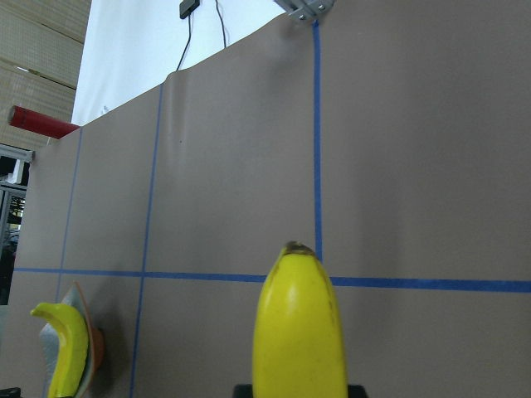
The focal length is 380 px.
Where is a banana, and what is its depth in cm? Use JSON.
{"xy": [297, 350], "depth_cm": 13.5}
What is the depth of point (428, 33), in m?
0.425
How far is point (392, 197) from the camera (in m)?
0.418
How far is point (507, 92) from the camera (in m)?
0.360
